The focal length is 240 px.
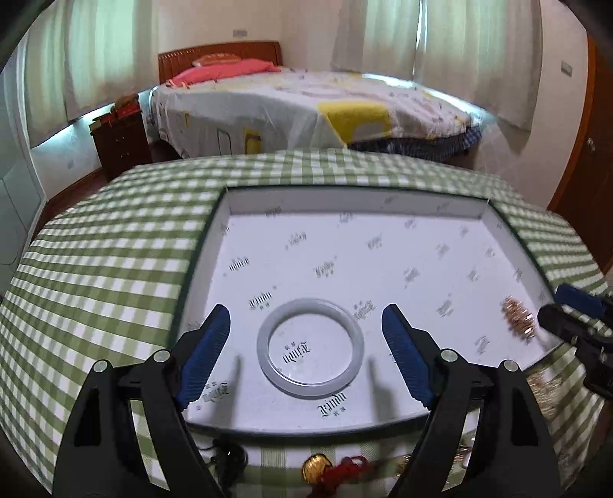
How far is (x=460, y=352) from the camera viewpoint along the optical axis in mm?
140

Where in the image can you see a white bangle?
(309, 347)

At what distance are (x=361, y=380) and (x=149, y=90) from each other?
236.0cm

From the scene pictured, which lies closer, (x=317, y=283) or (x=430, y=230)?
(x=317, y=283)

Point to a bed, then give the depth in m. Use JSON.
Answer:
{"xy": [307, 111], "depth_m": 0.397}

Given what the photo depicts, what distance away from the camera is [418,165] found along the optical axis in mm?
422

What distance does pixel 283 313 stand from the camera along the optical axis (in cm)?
16.0

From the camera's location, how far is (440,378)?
6.3 cm

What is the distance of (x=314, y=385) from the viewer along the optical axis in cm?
12.3

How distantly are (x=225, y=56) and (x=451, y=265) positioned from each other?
224.0cm

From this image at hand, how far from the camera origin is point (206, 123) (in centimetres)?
72.0

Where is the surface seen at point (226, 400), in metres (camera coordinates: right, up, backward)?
(-0.049, -0.094, -0.117)

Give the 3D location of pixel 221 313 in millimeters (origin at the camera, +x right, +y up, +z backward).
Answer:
(-41, -32, -105)

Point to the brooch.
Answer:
(518, 318)

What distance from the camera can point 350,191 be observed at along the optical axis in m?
0.236

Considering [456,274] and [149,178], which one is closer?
[456,274]

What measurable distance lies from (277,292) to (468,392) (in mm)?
147

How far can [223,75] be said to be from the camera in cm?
140.3

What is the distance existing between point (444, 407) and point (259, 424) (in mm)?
107

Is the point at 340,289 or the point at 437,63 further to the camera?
the point at 437,63

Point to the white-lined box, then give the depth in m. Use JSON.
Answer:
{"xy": [356, 203], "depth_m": 0.245}
